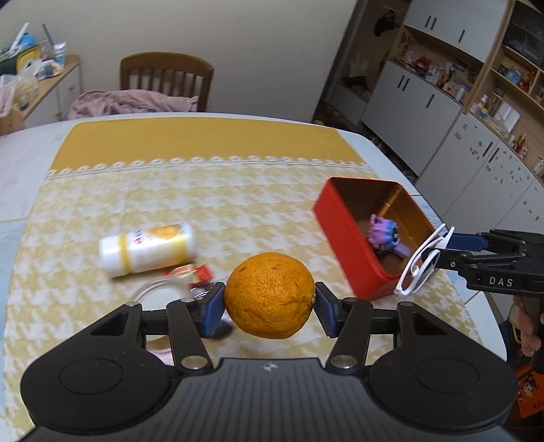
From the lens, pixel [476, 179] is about 146.4 cm away.
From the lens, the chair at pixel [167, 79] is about 93.1 cm away.
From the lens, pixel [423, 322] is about 7.7 cm away.
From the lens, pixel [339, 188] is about 40.6 cm away.
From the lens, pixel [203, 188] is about 38.5 cm away.
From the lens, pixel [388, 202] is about 46.9 cm away.
